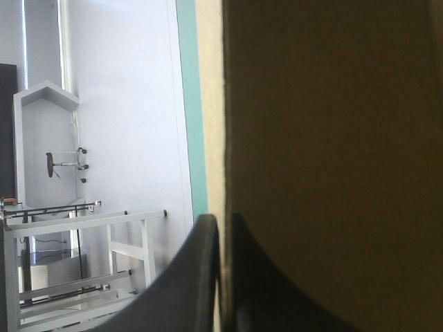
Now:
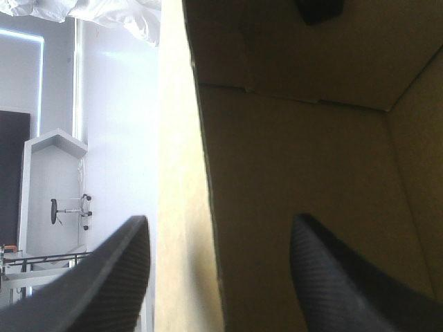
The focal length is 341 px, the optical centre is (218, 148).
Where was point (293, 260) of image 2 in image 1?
on the gripper
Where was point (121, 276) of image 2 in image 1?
on the gripper
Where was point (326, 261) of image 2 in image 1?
on the gripper
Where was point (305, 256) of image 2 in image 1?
on the gripper
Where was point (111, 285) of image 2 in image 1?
on the gripper
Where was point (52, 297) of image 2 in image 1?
on the gripper
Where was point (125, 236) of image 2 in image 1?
on the gripper
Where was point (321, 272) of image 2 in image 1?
on the gripper
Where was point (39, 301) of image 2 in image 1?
on the gripper
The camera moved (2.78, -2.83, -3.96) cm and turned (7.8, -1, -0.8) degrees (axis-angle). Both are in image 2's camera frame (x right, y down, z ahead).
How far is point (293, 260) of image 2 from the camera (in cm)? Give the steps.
In image 1: it moves with the camera, so can't triangulate
Estimated depth: about 11.4 cm
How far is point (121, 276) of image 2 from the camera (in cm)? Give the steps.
In image 1: it moves with the camera, so can't triangulate
Estimated depth: about 8.9 cm
